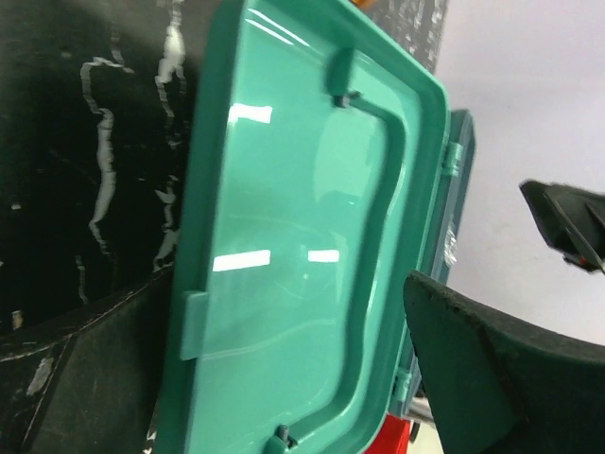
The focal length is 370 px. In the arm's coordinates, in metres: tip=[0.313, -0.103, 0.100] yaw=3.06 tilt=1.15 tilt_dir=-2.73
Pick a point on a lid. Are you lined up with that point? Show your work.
Lid: pixel (312, 183)
Where the gripper would land, going straight down: (263, 268)
Gap right in the image ≈ 0.035 m
Gap up in the image ≈ 0.028 m
Image right, in the arm's axes = (cos(yaw), sin(yaw)) = (cos(3.06), sin(3.06)) = (-0.997, 0.082)
Image up, in the arm's axes = (-sin(yaw), cos(yaw)) = (-0.082, -0.997)
Move = gap right · image right + gap up · image up = 0.035 · (-0.997, 0.082) + 0.028 · (-0.082, -0.997) = (-0.037, -0.025) m
New position = tip + move = (0.313, -0.103) + (-0.037, -0.025) = (0.276, -0.128) m
Distance to move = √((-0.037)² + (-0.025)²) = 0.045 m
Lined up (within 0.02 m)? 0.045 ≥ 0.02, so no
